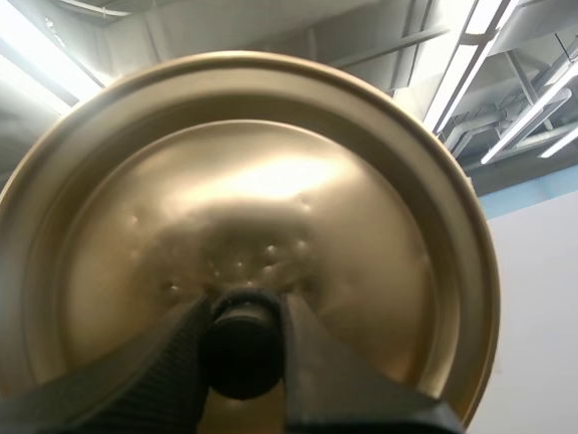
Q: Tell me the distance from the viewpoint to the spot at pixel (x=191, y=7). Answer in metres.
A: Roughly 2.110 m.
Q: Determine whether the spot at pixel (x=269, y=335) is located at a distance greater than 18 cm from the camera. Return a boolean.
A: False
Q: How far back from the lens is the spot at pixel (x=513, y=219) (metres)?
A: 0.485 m from the camera.
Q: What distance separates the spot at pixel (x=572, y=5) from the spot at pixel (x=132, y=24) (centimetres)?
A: Around 260.2 cm.
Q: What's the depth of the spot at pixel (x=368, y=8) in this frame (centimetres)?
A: Close to 227.2 cm.
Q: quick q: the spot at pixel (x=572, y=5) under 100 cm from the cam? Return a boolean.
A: False
